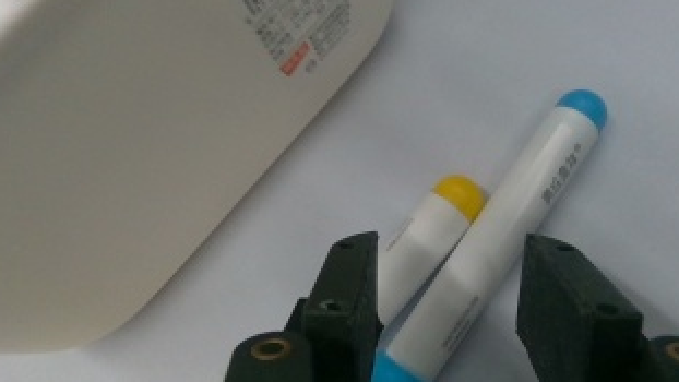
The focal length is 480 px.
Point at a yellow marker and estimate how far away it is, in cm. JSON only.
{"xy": [433, 225], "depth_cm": 12.8}
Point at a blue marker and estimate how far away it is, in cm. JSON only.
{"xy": [509, 236], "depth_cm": 12.4}
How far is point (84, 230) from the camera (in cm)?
10.6
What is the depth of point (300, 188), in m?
0.151
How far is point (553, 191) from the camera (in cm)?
12.6
